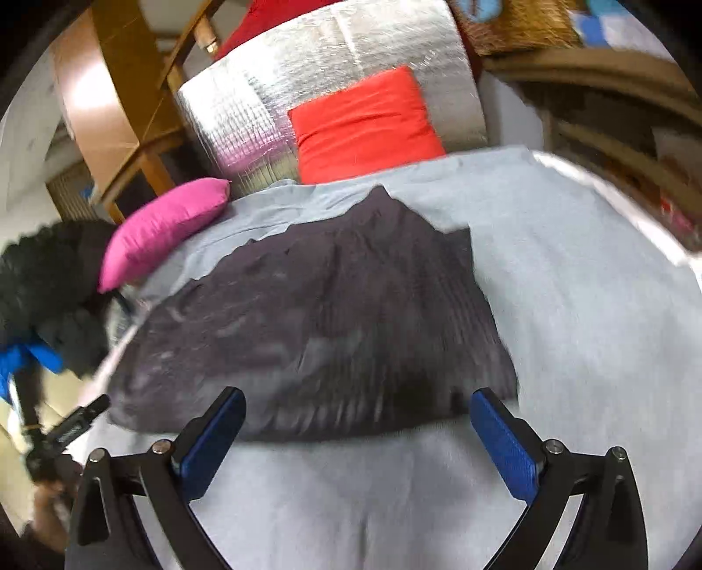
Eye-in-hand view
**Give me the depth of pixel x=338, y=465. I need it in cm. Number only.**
15.5

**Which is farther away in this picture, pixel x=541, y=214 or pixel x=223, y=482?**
pixel x=541, y=214

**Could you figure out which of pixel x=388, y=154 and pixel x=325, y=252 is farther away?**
pixel x=388, y=154

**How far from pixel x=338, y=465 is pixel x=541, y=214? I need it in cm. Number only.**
34.5

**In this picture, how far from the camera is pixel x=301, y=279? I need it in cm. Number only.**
24.9

